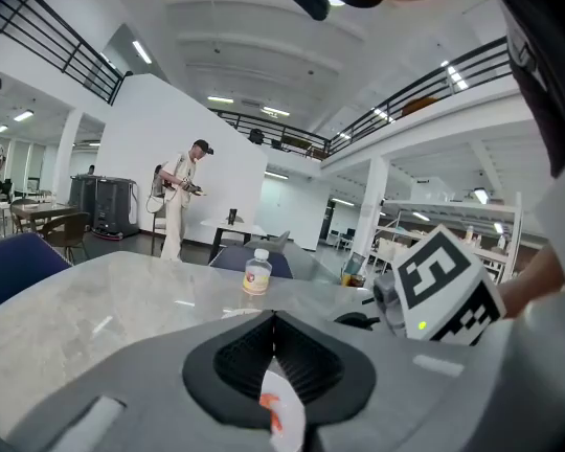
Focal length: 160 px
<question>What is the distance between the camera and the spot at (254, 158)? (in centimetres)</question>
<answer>297.8 centimetres.</answer>
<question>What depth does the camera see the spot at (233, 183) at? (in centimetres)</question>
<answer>292.2 centimetres.</answer>
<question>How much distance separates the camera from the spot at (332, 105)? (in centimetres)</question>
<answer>496.6 centimetres.</answer>
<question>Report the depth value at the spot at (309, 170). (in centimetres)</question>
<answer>465.6 centimetres.</answer>
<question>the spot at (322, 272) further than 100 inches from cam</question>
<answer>Yep.</answer>
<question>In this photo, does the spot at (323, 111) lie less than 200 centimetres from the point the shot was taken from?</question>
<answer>Nope.</answer>
